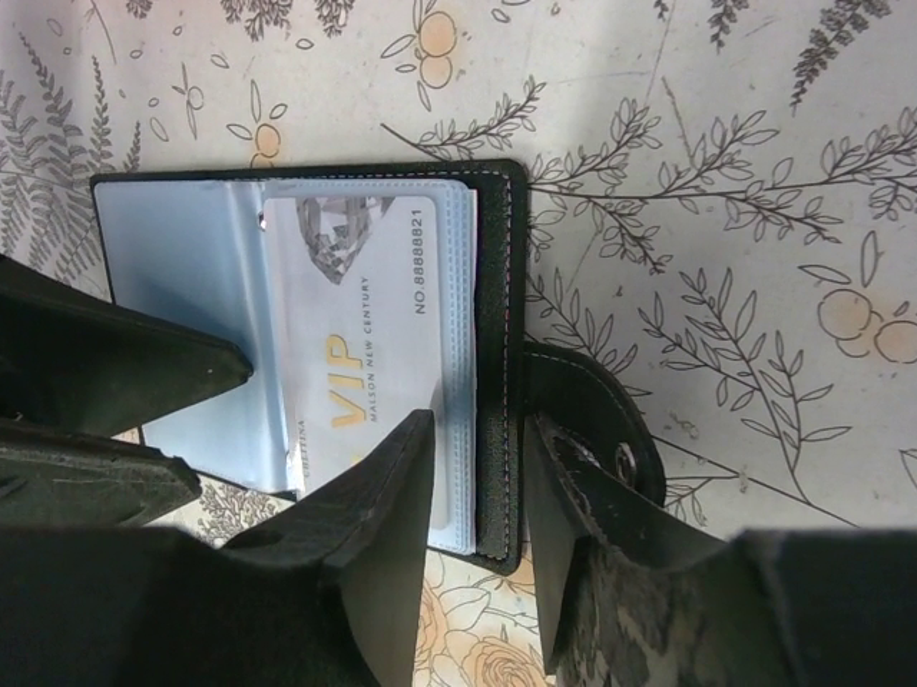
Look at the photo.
In OpenGL-style texture coordinates with v = 0 at the bottom of the image, which has the smaller v, the VIP card at x=361, y=301 or the snap strap at x=586, y=415?

The snap strap.

To push the VIP card at x=361, y=301 away from the snap strap at x=586, y=415, which side of the VIP card at x=361, y=301 does my hand go on, right or left, from the camera's view?

Right.

Suppose a caption reads 'the snap strap at x=586, y=415 appears on the right side of the VIP card at x=361, y=301'. Is the caption in error?

No.

